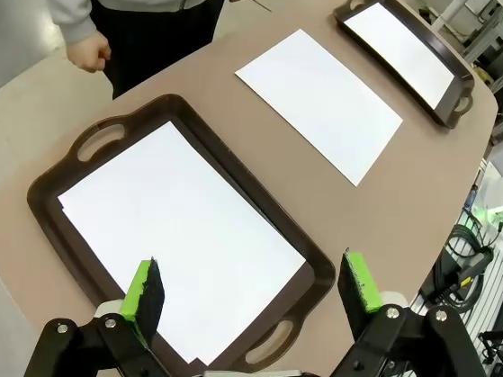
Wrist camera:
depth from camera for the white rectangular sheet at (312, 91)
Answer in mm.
596
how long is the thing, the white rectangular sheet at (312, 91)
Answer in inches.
11.5
